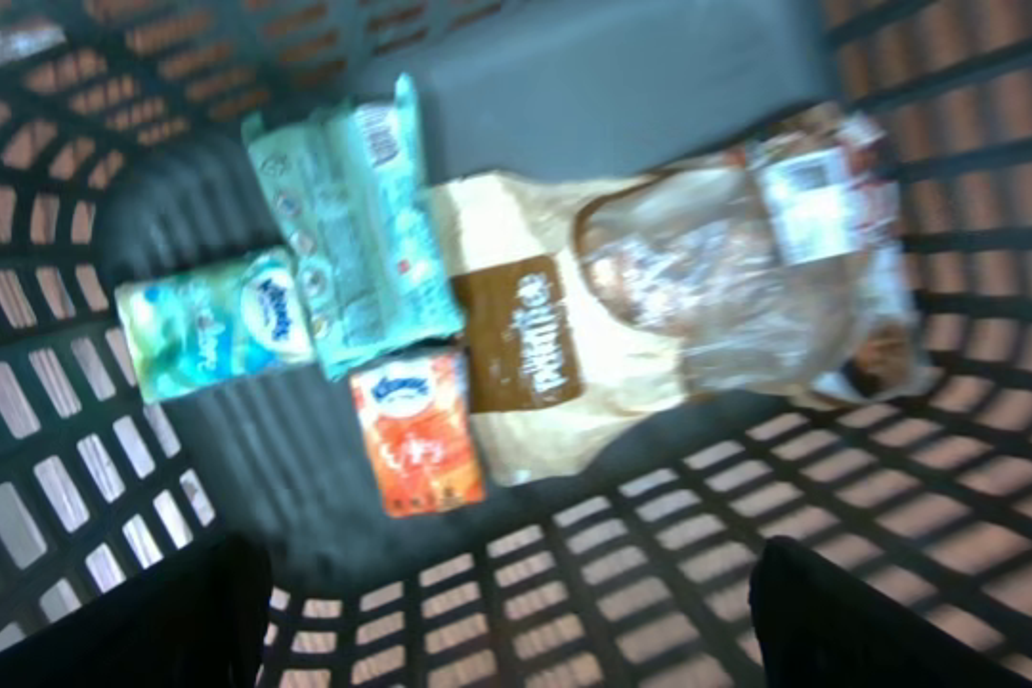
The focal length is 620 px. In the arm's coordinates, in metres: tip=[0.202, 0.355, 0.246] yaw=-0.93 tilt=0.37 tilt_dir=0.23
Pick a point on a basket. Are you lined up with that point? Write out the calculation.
Basket: at (73, 190)
Going straight down, the gripper lands at: (437, 371)
Error right in the image ≈ -0.145 m
Error up in the image ≈ 0.075 m
Image right, in the arm's axes = (cos(yaw), sin(yaw)) = (cos(-0.93), sin(-0.93)) = (0.598, -0.802)
Image up, in the arm's axes = (-sin(yaw), cos(yaw)) = (0.802, 0.598)
Move = error right × image right + error up × image up = -0.145 × (0.598, -0.802) + 0.075 × (0.802, 0.598) = (-0.027, 0.161) m
Target = tip + move = (0.202, 0.355) + (-0.027, 0.161) = (0.175, 0.516) m
Distance to move = √((-0.027)² + 0.161²) = 0.163 m
Lined up (within 0.02 m)? 0.163 ≥ 0.02, so no
